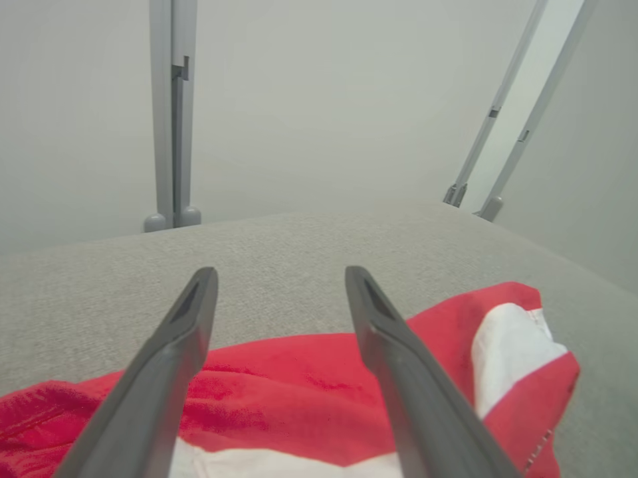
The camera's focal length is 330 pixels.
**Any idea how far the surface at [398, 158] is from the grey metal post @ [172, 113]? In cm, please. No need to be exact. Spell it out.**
Fifty-five centimetres

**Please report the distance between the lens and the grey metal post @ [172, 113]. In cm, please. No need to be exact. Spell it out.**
Fifty-four centimetres

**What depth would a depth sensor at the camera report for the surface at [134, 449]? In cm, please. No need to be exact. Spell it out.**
Five centimetres

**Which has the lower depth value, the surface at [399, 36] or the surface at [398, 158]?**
The surface at [399, 36]

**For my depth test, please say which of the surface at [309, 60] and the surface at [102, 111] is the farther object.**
The surface at [309, 60]

